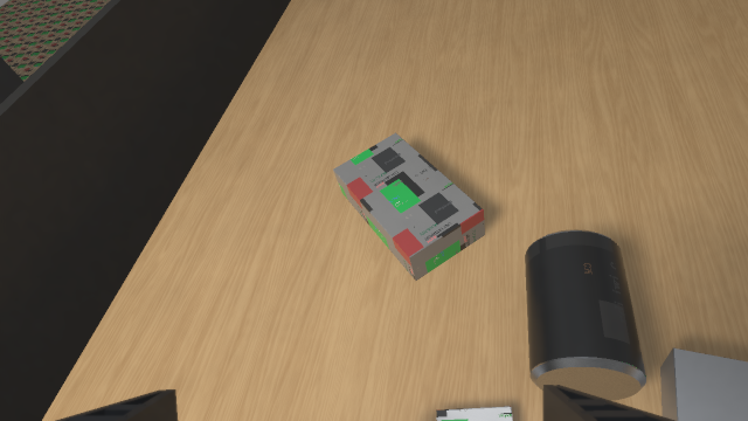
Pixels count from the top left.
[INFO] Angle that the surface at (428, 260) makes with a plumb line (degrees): 0
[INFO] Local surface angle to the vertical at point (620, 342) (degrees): 59
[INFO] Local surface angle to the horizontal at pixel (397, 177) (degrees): 0
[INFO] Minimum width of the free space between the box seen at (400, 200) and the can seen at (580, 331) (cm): 6.0
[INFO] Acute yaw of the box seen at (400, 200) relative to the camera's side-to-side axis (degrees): 59
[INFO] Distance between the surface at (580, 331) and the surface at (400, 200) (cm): 20.9
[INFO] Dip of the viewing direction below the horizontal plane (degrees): 48
